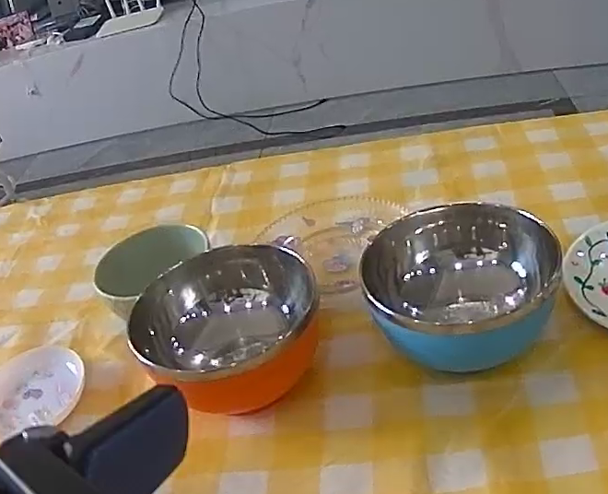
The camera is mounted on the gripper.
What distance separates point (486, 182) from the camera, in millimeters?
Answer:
about 618 millimeters
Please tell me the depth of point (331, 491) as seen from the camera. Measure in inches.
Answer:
about 15.1 inches
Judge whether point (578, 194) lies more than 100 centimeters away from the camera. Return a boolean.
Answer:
false
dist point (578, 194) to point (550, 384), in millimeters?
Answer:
about 230 millimeters
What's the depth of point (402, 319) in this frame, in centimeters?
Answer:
about 39.2 centimeters
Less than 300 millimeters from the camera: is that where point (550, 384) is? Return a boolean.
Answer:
false
